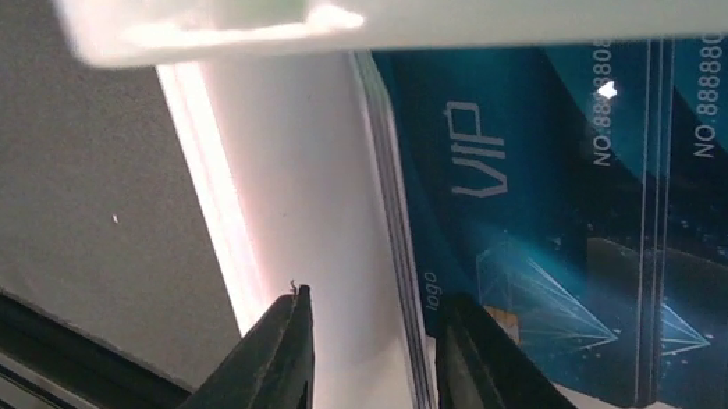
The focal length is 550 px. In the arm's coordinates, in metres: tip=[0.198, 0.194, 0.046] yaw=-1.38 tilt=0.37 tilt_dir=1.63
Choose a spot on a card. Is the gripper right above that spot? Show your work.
Card: at (716, 66)
Where the gripper would land: (420, 232)
Gap right in the image: about 0.046 m
Gap up in the image: about 0.045 m
Image right, in the arm's axes = (cos(yaw), sin(yaw)) = (cos(-1.38), sin(-1.38)) = (0.190, -0.982)
Image up, in the arm's axes = (-sin(yaw), cos(yaw)) = (0.982, 0.190)
Move = gap right * image right + gap up * image up = 0.046 * (0.190, -0.982) + 0.045 * (0.982, 0.190) = (0.053, -0.037) m
Target = tip + move = (0.198, 0.194) + (0.053, -0.037) = (0.251, 0.157) m
Distance to move = sqrt(0.053^2 + (-0.037)^2) = 0.065 m
Lined up (within 0.02 m)? 0.065 >= 0.02, so no
